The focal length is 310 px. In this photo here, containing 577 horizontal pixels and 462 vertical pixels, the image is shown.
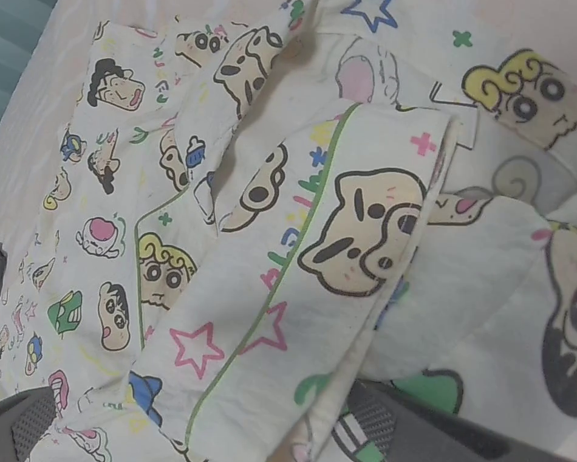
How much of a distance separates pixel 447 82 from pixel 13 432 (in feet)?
0.588

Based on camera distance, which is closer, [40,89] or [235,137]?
[235,137]

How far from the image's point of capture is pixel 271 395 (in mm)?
102

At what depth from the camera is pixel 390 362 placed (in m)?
0.107

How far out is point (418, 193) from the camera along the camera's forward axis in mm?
103

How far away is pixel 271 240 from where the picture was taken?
0.120 m

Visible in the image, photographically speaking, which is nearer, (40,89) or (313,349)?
(313,349)

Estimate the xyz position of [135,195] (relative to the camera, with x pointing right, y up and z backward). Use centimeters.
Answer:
(-10.5, 2.5, -20.0)

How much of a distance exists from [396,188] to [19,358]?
412 millimetres

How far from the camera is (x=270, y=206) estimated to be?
4.84 inches

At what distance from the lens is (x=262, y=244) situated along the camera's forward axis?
0.122 metres

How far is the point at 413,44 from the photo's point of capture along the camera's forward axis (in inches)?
4.68

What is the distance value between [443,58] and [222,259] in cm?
11.9

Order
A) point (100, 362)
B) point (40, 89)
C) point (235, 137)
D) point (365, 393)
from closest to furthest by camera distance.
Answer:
point (365, 393) < point (235, 137) < point (100, 362) < point (40, 89)

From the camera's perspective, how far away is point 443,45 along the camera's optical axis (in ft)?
0.367

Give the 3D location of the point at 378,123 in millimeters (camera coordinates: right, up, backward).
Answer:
(32, 36, -107)

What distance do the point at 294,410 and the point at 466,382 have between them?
5.7 cm

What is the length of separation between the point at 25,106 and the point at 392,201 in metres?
0.859

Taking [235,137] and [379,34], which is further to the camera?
[235,137]

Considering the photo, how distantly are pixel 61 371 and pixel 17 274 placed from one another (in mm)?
220

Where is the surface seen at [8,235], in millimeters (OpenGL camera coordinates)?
(-456, -7, -382)

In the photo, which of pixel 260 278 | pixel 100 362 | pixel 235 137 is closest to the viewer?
pixel 260 278

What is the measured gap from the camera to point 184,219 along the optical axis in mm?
175
